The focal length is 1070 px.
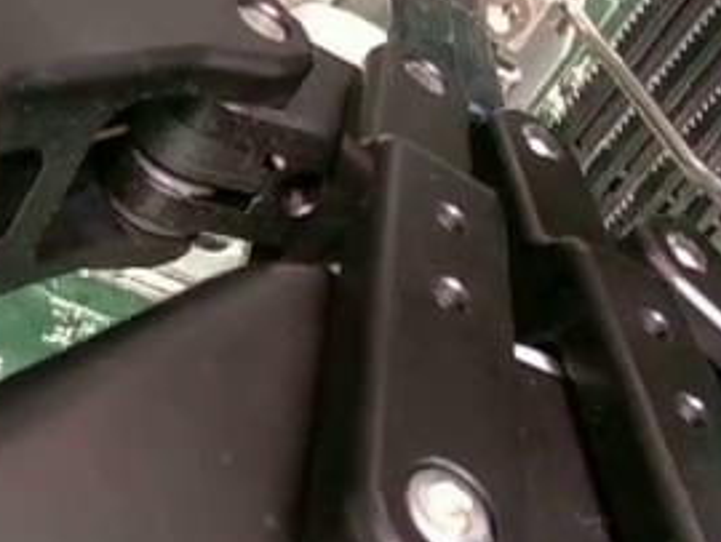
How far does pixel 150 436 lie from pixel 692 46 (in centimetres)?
12.6

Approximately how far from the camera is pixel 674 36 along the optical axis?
16.7 centimetres

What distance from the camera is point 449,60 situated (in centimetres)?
13.8

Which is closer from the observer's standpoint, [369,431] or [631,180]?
[369,431]

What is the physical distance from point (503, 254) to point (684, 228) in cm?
4.4

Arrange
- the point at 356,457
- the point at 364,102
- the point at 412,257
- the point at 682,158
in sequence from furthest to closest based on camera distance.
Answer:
1. the point at 682,158
2. the point at 364,102
3. the point at 412,257
4. the point at 356,457

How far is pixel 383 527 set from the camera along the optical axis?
66 millimetres

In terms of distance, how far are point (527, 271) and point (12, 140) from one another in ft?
0.180

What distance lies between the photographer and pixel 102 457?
6.8 centimetres

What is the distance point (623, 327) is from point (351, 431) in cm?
3.7

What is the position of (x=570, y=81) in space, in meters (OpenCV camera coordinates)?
(0.034, -0.031, 0.172)

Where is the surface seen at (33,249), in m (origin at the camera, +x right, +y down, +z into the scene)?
(-0.032, -0.002, 0.104)

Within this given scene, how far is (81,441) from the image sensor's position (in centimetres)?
6.8

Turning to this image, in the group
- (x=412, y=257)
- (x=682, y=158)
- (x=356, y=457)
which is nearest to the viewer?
(x=356, y=457)

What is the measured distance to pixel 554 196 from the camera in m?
0.123

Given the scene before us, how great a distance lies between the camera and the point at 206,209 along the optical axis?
0.383ft

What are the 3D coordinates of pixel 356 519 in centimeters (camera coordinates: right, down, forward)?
(0.0, 1.5, 6.7)

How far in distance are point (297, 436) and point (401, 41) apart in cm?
7.0

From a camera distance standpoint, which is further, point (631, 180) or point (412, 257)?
point (631, 180)

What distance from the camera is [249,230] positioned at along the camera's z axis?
0.396 ft

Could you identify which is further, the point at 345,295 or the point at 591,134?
the point at 591,134

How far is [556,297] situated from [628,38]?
74 mm

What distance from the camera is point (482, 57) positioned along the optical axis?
144 millimetres
